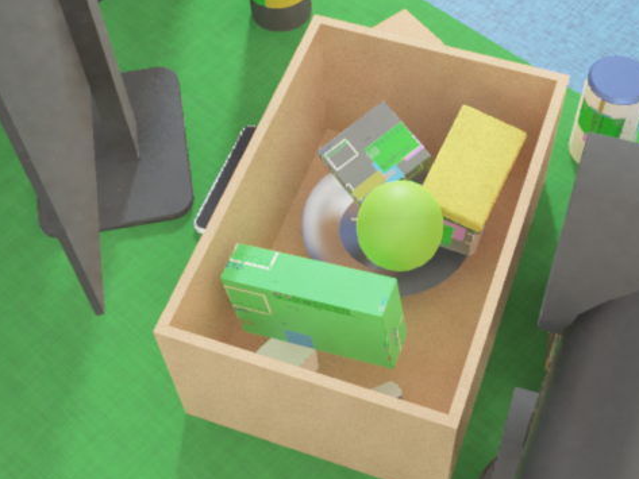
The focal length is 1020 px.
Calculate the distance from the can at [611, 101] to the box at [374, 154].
0.247 metres.
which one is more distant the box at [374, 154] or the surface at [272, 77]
The surface at [272, 77].
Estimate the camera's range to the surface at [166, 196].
1.111 metres.
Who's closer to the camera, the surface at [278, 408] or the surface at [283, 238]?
The surface at [278, 408].
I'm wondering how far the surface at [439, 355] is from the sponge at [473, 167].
0.188 metres.
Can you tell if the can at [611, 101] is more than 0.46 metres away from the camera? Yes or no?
Yes.
